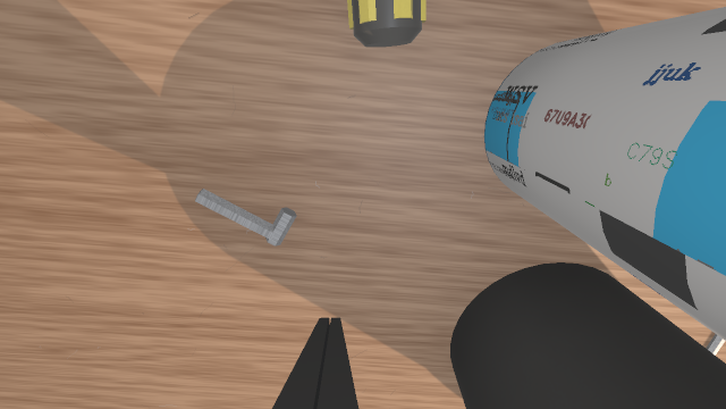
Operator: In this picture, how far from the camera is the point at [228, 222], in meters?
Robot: 0.128 m.
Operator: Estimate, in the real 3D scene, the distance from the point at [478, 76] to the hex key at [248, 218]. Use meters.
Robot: 0.094 m.
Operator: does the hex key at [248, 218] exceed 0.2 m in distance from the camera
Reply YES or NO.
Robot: NO.
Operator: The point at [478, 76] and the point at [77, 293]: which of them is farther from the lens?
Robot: The point at [77, 293].
